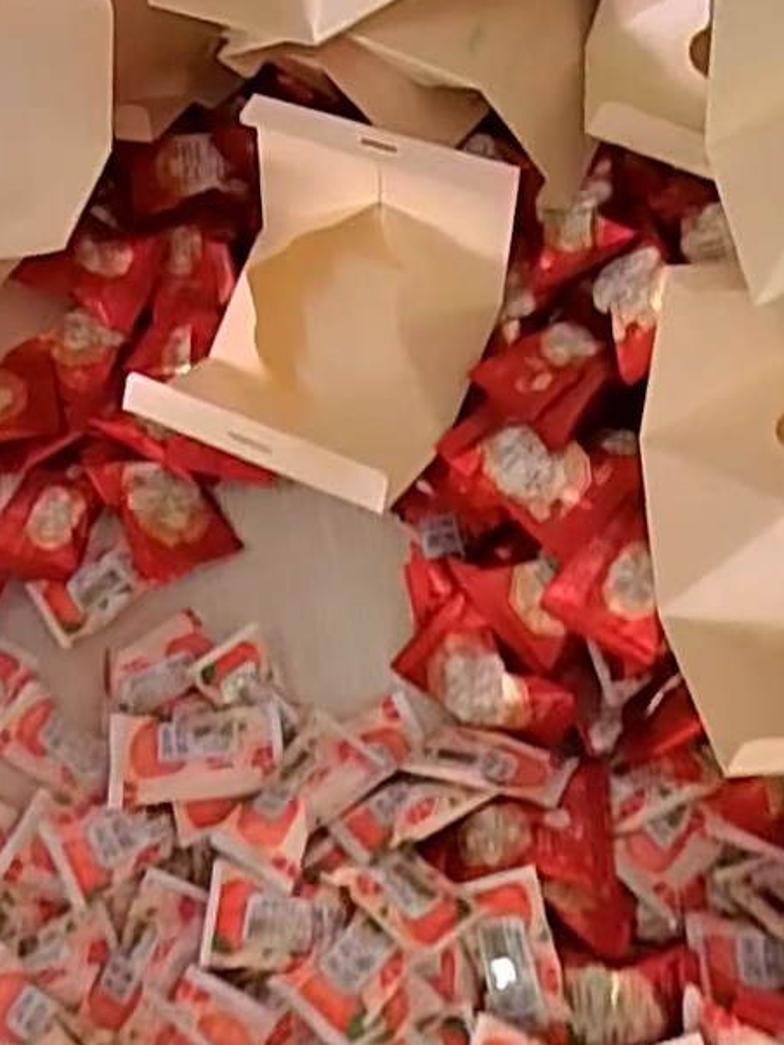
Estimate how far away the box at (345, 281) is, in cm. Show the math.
Edges: (404, 135), (266, 470)
Physical size ≈ 16.7 cm
Size in pixels = sqrt((404 - 266)^2 + (470 - 135)^2) = 362 px
Focal length ≈ 1180 px
Distance from the camera = focal length * physical size / size in pixels = 1180 * 16.7 / 362 = 54.4 cm
